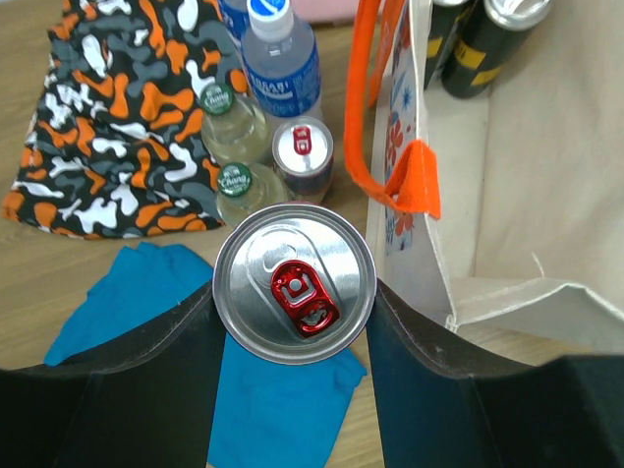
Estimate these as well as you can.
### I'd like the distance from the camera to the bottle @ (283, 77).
12.0 inches

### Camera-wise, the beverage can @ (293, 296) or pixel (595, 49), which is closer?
the beverage can @ (293, 296)

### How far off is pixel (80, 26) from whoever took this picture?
18.1 inches

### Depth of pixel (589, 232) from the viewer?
11.0 inches

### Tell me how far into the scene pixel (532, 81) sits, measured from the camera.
15.0 inches

